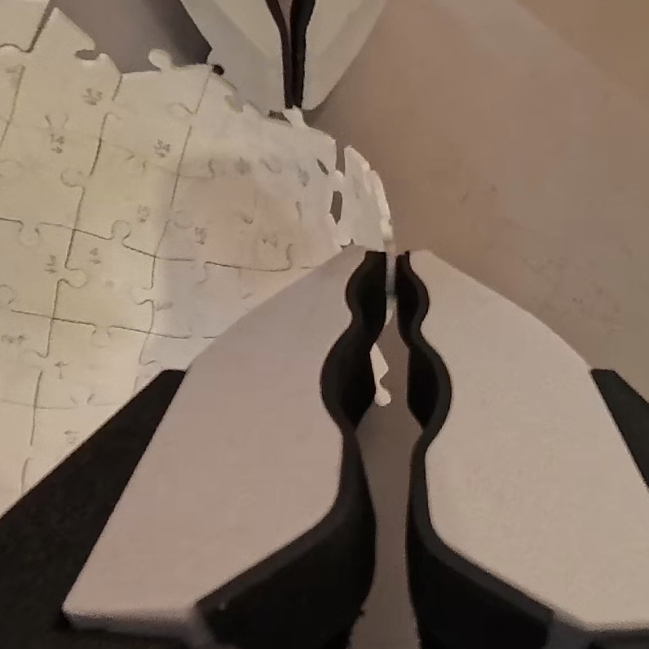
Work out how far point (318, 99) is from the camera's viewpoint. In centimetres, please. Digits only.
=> 16.1
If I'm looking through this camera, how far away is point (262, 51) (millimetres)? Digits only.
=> 144
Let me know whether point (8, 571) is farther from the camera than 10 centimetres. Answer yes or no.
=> No.
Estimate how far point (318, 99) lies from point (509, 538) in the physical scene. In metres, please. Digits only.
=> 0.122
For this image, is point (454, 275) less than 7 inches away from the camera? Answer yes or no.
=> Yes.
